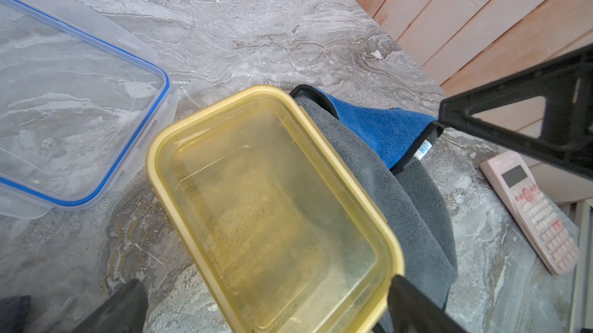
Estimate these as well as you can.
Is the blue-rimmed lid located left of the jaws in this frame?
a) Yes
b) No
a)
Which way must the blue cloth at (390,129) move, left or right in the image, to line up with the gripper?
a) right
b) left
b)
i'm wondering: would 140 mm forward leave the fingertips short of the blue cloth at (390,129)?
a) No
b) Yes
b)
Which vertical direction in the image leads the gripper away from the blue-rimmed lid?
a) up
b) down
b)
